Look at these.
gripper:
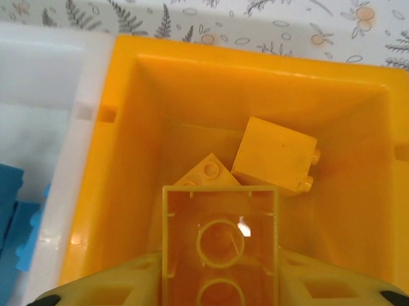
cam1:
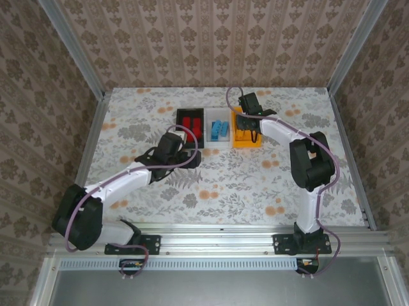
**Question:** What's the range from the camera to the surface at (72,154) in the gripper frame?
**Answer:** 0.105 m

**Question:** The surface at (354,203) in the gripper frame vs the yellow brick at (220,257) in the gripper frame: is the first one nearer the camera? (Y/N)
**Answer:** N

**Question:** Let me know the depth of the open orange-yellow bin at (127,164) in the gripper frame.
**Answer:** 0.118 m

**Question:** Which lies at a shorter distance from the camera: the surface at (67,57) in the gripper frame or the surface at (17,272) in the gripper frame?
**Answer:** the surface at (67,57) in the gripper frame

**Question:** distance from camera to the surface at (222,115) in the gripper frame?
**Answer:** 0.158 m

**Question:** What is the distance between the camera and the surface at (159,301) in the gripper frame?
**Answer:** 0.075 m

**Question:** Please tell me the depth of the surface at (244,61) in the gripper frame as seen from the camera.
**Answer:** 0.112 m

